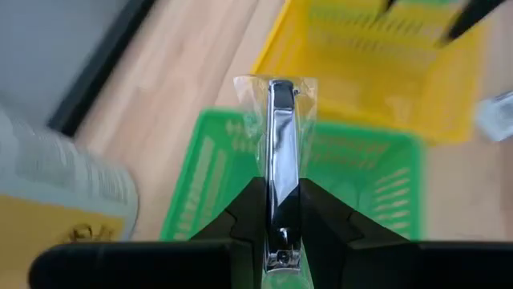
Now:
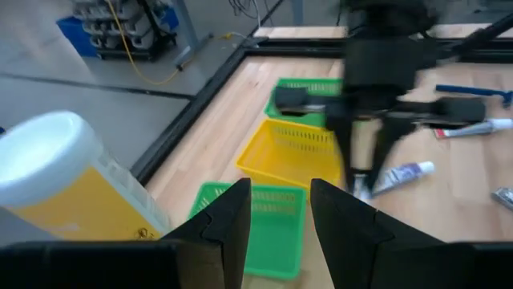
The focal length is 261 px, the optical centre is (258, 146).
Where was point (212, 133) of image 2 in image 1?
[189, 20]
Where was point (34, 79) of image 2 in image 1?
out of view
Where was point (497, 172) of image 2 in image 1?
out of view
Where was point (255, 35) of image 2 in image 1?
out of view
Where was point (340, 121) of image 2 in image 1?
moved
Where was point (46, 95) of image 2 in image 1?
out of view
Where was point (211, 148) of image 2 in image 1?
[191, 47]
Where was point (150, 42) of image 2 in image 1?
out of view
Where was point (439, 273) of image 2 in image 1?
on the gripper
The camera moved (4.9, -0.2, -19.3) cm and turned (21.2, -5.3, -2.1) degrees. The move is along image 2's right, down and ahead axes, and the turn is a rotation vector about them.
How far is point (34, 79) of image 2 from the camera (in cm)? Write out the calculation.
Same point in image 1: out of view, so can't triangulate
Depth ≈ 311.8 cm
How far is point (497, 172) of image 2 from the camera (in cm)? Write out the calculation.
Same point in image 1: out of view, so can't triangulate
Depth ≈ 36.6 cm
